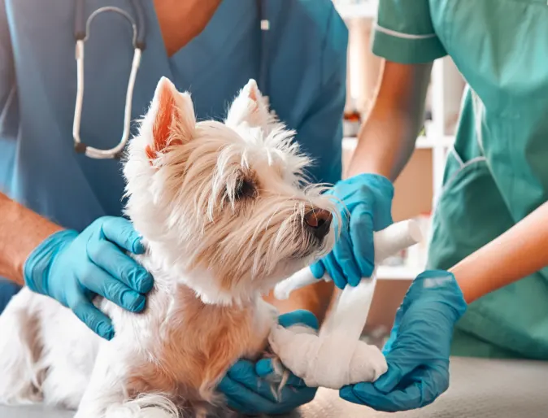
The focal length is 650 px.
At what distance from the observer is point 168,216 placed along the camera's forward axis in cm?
76

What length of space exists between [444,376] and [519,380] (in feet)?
0.88

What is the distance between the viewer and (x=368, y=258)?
878 millimetres

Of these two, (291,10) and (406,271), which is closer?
(291,10)

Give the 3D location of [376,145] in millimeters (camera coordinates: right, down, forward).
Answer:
(191, -120, 1227)

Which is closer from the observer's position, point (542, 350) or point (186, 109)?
point (186, 109)

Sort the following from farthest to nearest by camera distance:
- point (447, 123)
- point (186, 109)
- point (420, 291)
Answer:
point (447, 123), point (420, 291), point (186, 109)

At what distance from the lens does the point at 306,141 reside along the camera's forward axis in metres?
1.22

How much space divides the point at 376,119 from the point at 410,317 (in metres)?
0.52

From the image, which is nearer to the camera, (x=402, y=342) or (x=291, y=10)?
(x=402, y=342)

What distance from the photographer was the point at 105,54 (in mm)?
1098

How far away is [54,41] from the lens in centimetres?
107

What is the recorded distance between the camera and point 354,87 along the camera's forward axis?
2621 millimetres

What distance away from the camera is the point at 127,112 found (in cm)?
103

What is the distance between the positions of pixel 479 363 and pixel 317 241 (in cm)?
55

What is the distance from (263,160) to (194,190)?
0.31 ft

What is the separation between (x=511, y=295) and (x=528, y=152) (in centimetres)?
26

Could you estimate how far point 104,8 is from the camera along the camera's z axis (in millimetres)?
1049

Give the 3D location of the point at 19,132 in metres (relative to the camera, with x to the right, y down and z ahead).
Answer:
(-0.42, -0.13, 1.08)

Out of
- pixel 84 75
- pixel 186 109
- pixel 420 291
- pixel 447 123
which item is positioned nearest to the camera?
pixel 186 109

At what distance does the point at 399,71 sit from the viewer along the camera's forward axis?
126 cm

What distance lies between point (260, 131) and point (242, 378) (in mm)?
308

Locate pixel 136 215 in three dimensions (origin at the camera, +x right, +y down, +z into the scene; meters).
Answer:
(-0.16, 0.01, 0.77)
